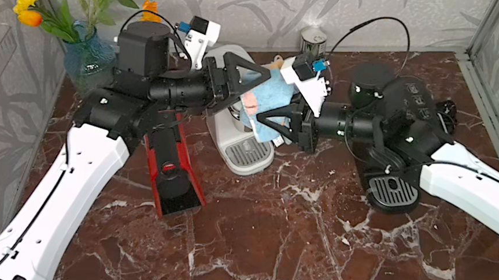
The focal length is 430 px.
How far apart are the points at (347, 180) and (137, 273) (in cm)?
48.9
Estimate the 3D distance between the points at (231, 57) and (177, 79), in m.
0.08
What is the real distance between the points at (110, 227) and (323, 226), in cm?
45.3
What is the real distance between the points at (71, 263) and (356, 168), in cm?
64.2
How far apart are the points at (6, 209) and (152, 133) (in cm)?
44.3
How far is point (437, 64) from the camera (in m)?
1.21
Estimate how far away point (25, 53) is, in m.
1.07
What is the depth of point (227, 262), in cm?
85.7
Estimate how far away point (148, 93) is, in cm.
55.9
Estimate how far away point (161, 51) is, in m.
0.57
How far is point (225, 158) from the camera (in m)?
0.99
